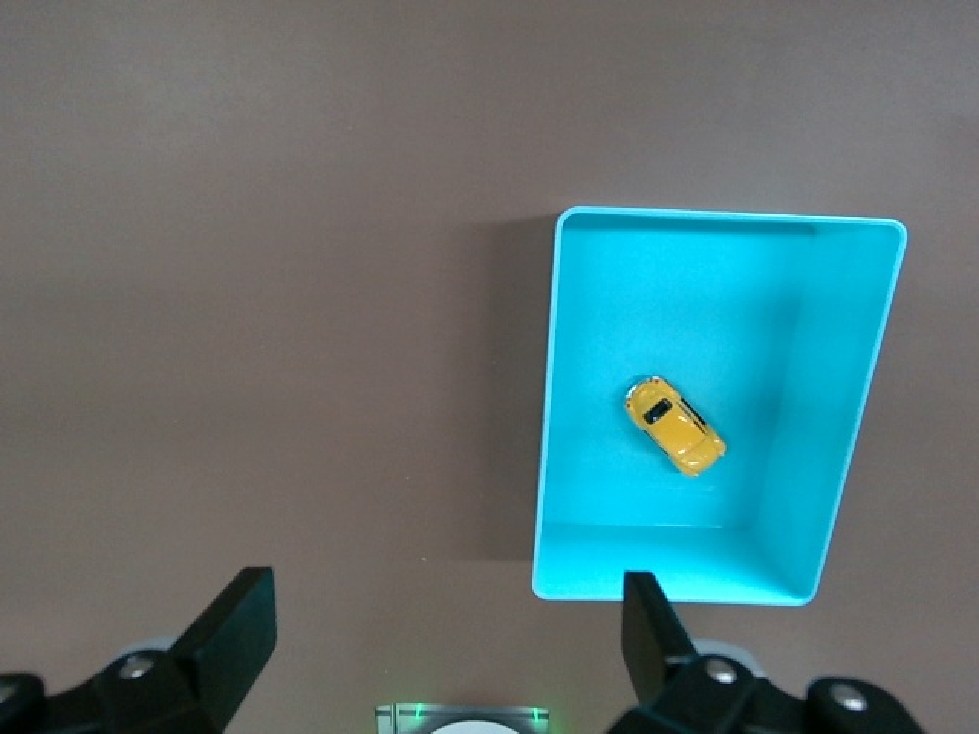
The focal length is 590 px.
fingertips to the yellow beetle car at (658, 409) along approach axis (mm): 357
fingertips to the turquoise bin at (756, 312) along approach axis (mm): 369
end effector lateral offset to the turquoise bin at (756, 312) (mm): right: 248
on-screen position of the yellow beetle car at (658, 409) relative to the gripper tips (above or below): above
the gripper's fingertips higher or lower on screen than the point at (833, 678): higher
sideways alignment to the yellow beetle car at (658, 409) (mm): right: 160
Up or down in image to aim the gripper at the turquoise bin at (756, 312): up
